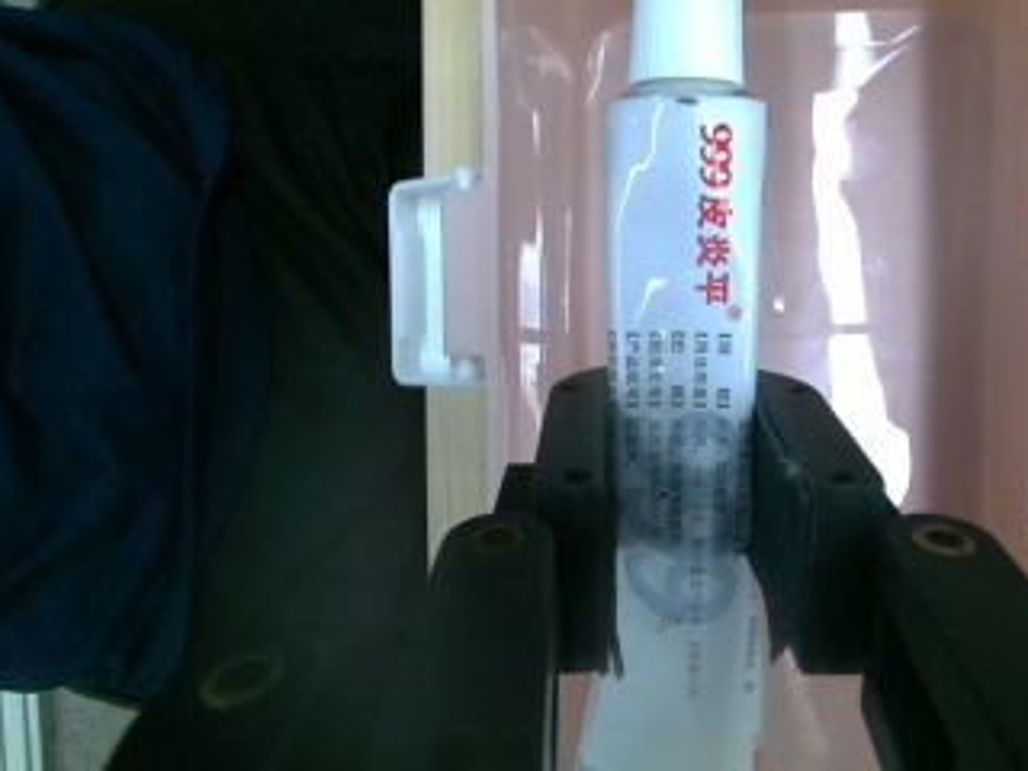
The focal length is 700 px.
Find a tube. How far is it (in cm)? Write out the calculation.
Position in the image: (676, 714)
Edges: (612, 384), (753, 386)
Span in pixels = √((753 − 612)² + (386 − 384)²) = 141 px
True span ≈ 1.9 cm
Depth = focal length × true span ÷ span in pixels = 700 × 1.9 ÷ 141 = 9.4 cm
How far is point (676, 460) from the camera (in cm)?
9.4
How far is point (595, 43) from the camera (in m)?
0.253
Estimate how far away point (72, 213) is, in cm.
28.8
